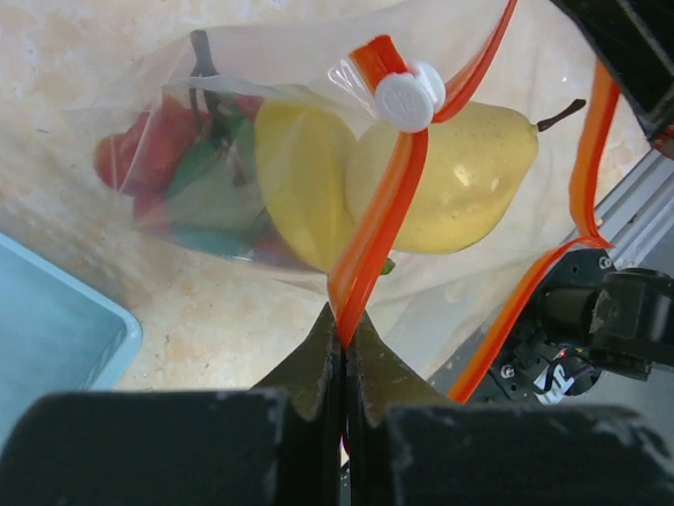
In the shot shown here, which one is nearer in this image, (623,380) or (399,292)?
(399,292)

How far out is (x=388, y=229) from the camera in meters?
0.12

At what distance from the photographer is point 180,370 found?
35.4 centimetres

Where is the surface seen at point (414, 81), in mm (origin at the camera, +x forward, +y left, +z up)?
(106, -18, 40)

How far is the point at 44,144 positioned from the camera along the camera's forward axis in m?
0.32

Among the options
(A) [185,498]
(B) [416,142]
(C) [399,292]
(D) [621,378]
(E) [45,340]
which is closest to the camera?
(A) [185,498]

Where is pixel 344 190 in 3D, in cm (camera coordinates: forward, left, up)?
(23.3, -0.4, 3.2)

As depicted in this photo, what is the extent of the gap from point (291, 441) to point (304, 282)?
347 mm

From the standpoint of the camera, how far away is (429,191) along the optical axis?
0.19 meters

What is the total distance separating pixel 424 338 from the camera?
42.9cm

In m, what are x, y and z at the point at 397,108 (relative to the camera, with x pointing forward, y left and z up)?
(0.110, -0.015, 0.035)

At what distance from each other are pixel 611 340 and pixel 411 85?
339mm

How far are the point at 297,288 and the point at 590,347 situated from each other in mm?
258

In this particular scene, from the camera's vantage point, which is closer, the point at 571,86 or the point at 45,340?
the point at 45,340

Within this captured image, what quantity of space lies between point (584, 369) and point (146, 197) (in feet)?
1.56

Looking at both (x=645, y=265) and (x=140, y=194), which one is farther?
(x=645, y=265)

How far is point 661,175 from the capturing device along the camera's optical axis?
0.54 meters

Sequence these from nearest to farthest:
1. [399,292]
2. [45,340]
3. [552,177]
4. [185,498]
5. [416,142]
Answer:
[185,498], [416,142], [45,340], [399,292], [552,177]

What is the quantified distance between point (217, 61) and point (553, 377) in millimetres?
452

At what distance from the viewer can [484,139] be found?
18.8 cm

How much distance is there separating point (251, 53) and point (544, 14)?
0.33 meters

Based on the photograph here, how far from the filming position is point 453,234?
198mm

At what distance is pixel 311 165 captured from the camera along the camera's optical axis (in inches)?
9.31
